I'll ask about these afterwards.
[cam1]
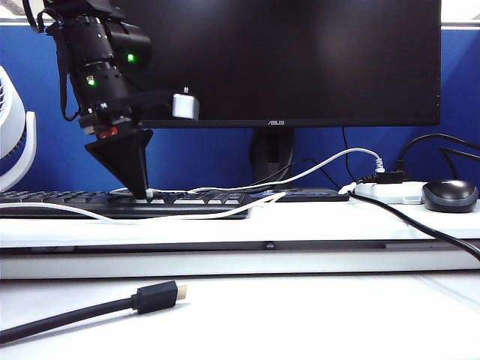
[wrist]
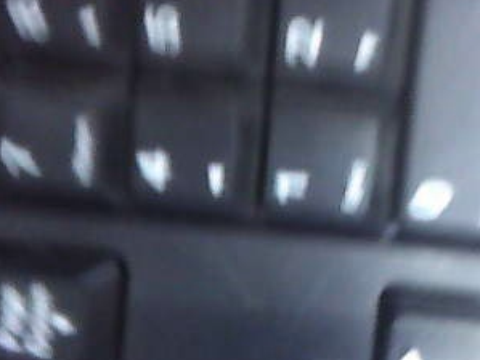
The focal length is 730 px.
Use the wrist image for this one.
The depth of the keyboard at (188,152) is 99 millimetres.
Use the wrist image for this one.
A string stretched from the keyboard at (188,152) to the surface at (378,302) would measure 33 millimetres.
